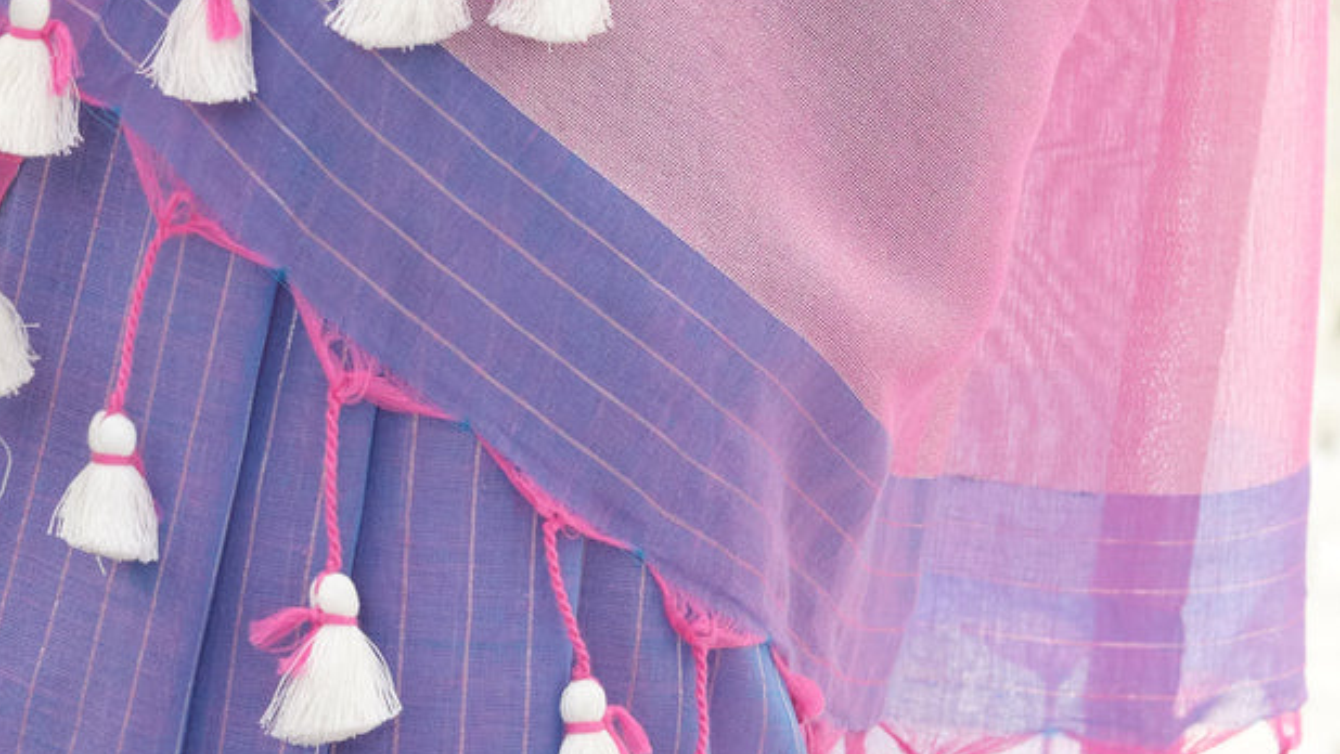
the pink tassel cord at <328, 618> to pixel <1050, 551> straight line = 0.4 m
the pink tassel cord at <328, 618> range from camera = 1.3 m
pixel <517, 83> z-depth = 1.3 m
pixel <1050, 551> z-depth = 1.6 m
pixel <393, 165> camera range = 1.3 m
